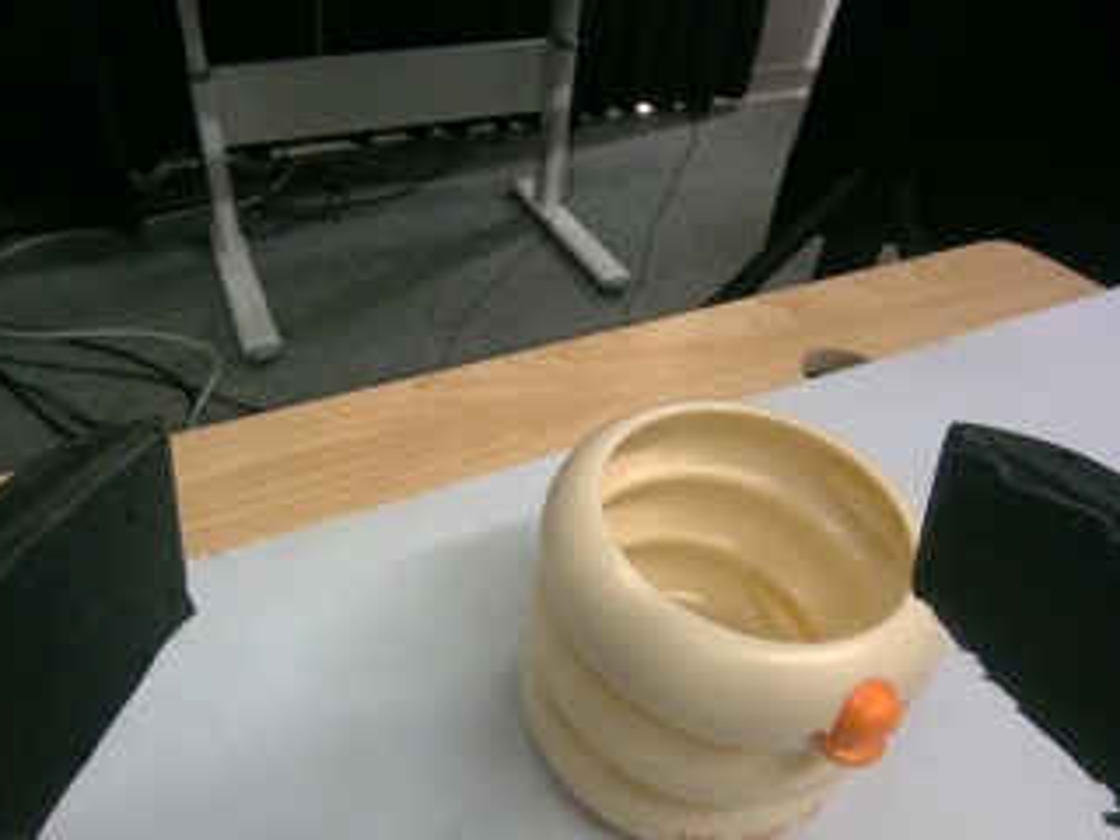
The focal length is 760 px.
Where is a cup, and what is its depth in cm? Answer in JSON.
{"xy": [729, 656], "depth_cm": 16.5}
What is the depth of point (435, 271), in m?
1.663
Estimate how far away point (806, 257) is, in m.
1.678
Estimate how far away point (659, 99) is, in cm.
235.2
